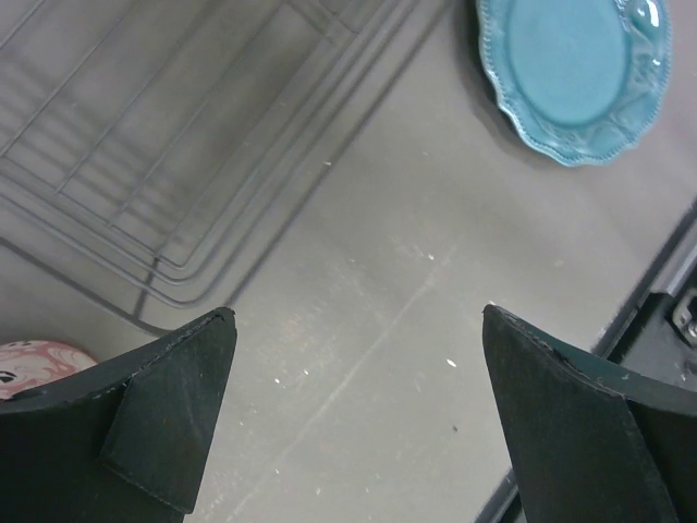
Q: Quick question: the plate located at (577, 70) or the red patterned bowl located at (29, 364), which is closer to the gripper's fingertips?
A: The red patterned bowl
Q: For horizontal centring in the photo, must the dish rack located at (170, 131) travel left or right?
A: Right
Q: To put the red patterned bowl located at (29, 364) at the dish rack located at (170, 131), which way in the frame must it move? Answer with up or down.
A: Up
